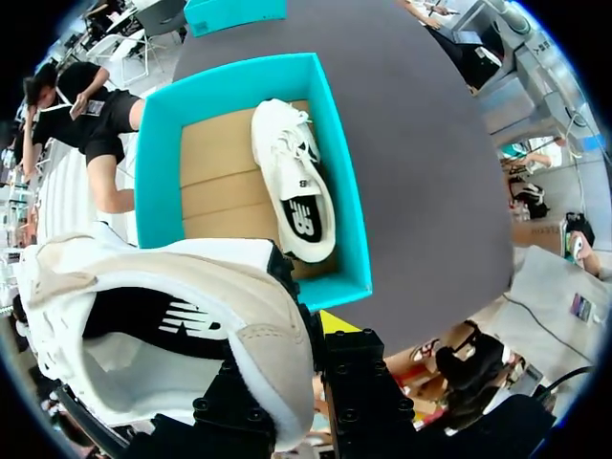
> If the shoebox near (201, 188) were pushed straight toward the insole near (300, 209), which way would it move from the camera's view, right or left?
Options: right | left
right
> Poking the shoebox so it moves away from the image's vertical centre line: right or left side?
Options: left | right
right
